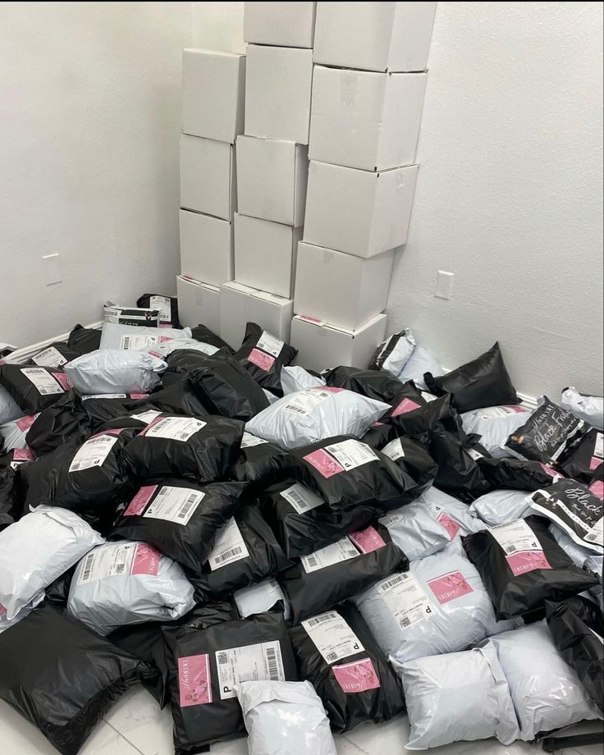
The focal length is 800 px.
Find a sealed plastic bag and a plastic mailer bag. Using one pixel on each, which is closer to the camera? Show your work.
Sealed plastic bag: at (316, 417), depth ≈ 212.7 cm
Plastic mailer bag: at (430, 607), depth ≈ 183.1 cm
Comparison: 183.1 < 212.7
Closer to the camera: plastic mailer bag
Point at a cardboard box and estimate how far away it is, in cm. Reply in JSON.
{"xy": [365, 117], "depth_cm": 226.6}
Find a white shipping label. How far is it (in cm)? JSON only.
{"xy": [249, 665], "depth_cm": 171.0}
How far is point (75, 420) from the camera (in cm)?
221.9
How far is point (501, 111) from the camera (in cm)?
230.3
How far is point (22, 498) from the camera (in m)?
2.010
